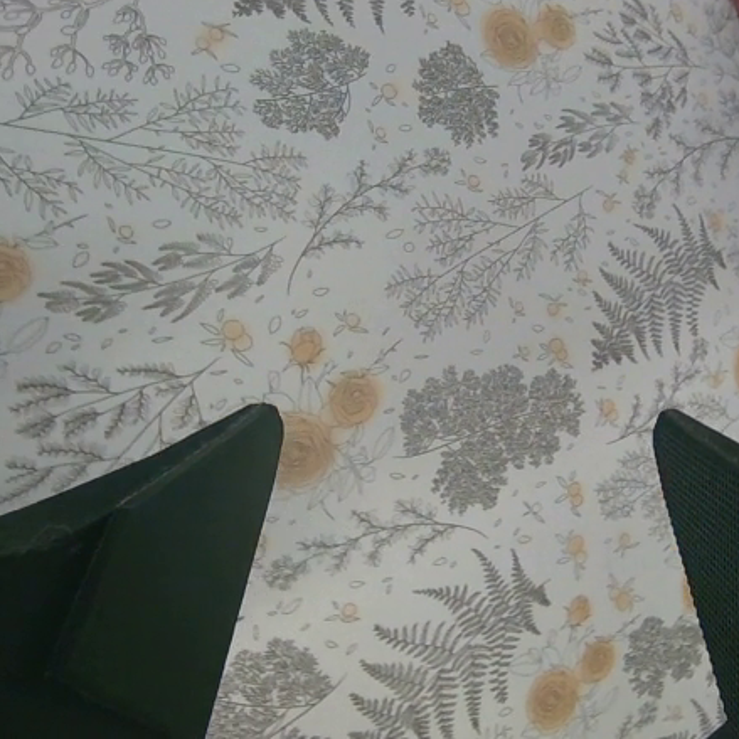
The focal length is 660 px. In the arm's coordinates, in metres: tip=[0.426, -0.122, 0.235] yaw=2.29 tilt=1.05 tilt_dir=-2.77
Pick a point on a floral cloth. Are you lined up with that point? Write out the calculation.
Floral cloth: pixel (478, 199)
Spot straight below the gripper: (247, 401)
Gap right in the picture ≈ 0.134 m
Gap up in the picture ≈ 0.124 m
Picture right, in the arm's axes = (cos(yaw), sin(yaw)) = (cos(2.29), sin(2.29)) = (-0.659, 0.752)
Picture up, in the arm's axes = (-sin(yaw), cos(yaw)) = (-0.752, -0.659)
Move = gap right * picture right + gap up * picture up = 0.134 * (-0.659, 0.752) + 0.124 * (-0.752, -0.659) = (-0.182, 0.019) m
Target = tip + move = (0.426, -0.122) + (-0.182, 0.019) = (0.244, -0.103) m
Length of the move = sqrt((-0.182)^2 + 0.019^2) = 0.183 m
Lined up (within 0.02 m)? 0.183 >= 0.02, so no
